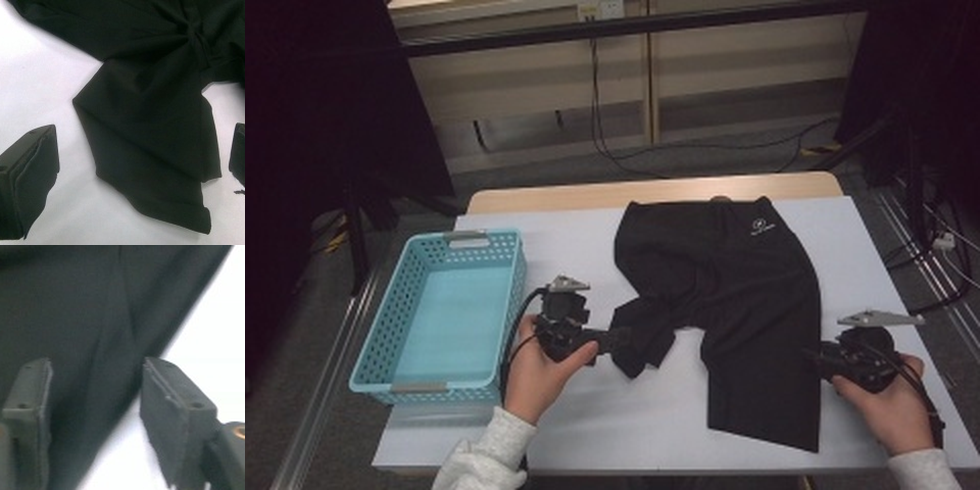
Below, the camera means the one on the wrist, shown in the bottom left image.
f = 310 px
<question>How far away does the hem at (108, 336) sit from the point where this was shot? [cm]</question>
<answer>Estimated at 12.0 centimeters.</answer>
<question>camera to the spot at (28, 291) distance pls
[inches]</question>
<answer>Somewhere near 5.6 inches.</answer>
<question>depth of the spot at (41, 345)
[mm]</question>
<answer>Looks like 123 millimeters.</answer>
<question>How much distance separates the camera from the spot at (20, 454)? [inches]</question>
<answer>The depth is 2.8 inches.</answer>
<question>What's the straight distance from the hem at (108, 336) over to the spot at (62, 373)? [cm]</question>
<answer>My estimate is 2.4 centimeters.</answer>
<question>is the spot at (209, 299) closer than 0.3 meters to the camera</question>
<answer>yes</answer>
